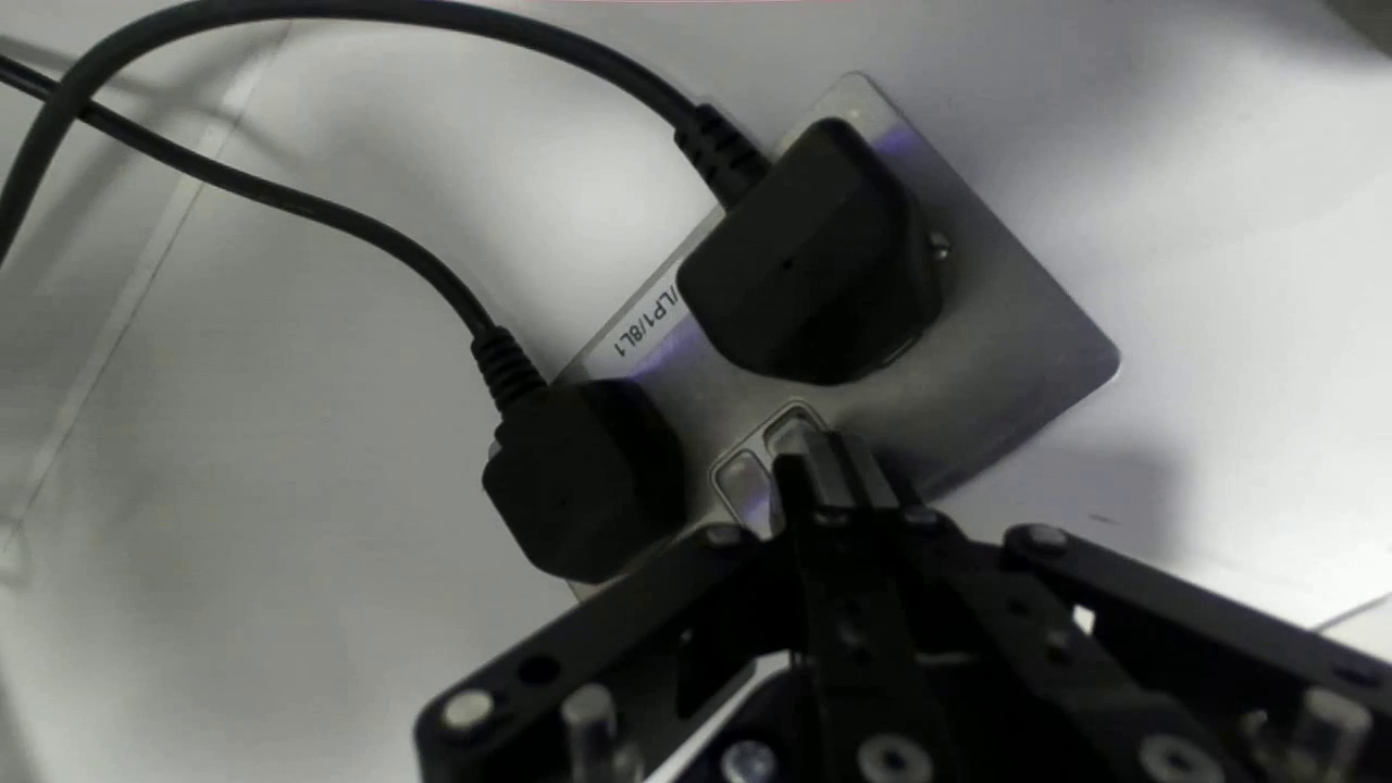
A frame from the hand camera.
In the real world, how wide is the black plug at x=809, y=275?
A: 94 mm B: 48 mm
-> B
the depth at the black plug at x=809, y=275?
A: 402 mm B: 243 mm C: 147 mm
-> C
